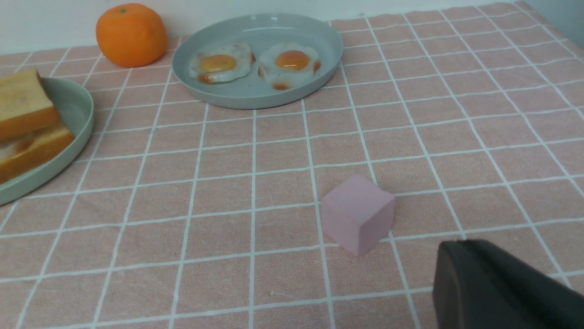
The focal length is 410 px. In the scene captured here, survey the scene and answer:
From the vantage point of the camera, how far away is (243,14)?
0.540 metres

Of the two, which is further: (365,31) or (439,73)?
(365,31)

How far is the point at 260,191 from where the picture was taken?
32.8 cm

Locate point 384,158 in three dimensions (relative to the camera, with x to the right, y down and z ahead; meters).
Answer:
(0.070, -0.011, 0.347)

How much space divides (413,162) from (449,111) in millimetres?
82

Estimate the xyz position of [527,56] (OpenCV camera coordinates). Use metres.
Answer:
(0.243, -0.124, 0.447)

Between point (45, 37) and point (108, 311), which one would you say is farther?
point (45, 37)

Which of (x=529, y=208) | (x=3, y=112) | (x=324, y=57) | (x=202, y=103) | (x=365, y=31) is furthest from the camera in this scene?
(x=365, y=31)

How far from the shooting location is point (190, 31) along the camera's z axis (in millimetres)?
548

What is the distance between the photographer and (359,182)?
278 millimetres

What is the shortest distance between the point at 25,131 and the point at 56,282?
14.7 cm

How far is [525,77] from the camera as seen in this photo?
0.419m

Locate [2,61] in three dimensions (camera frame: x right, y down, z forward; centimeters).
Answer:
(-38.2, -14.1, 52.8)

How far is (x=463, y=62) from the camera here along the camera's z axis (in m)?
0.449

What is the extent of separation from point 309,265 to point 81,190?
203 mm

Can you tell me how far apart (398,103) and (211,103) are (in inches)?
7.33

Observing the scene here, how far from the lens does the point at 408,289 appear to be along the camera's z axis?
0.846 ft

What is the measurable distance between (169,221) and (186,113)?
0.141 m

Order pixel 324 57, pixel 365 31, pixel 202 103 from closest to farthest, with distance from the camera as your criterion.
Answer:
pixel 202 103 → pixel 324 57 → pixel 365 31

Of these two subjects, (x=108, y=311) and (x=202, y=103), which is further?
(x=202, y=103)

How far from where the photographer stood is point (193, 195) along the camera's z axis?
1.086 ft

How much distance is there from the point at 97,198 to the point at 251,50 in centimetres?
24.8

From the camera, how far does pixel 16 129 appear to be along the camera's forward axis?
0.347 metres
